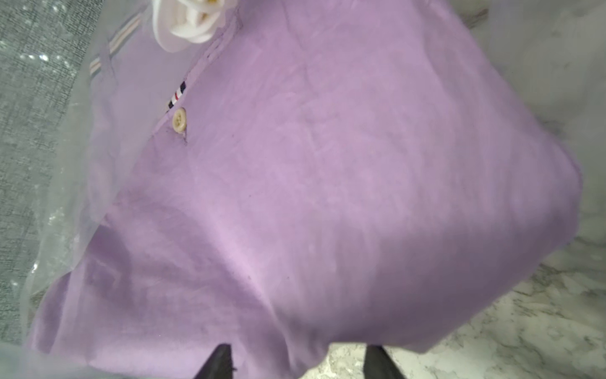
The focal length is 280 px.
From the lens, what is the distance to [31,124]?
0.448 meters

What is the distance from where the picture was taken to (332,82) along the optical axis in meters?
0.102

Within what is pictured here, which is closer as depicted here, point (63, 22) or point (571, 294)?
point (571, 294)

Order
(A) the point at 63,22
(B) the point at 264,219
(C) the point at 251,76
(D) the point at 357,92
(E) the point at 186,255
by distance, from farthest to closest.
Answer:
(A) the point at 63,22
(C) the point at 251,76
(E) the point at 186,255
(B) the point at 264,219
(D) the point at 357,92

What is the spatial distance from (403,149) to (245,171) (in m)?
0.079

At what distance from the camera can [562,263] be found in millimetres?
171

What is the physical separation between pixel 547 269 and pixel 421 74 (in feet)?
0.535

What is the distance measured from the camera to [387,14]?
9.5 cm

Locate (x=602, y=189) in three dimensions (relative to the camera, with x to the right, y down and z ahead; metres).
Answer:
(0.178, 0.000, 0.171)

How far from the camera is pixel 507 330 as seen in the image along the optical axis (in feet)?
0.579

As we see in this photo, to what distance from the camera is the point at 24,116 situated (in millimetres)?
440

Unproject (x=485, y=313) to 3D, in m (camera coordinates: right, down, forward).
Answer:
(0.120, 0.076, 0.184)

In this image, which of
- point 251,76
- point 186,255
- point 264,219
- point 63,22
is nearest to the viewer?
point 264,219

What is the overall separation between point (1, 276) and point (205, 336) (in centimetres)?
57.4

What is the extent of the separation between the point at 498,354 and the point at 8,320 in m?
0.722

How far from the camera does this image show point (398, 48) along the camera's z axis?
92 millimetres

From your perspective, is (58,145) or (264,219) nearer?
(264,219)

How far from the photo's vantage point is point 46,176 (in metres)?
0.477

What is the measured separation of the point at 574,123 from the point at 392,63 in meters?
0.174

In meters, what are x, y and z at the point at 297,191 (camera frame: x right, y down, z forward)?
(-0.003, 0.001, 0.119)

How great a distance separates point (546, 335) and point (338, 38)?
0.645 ft

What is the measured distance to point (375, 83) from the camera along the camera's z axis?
0.095 metres
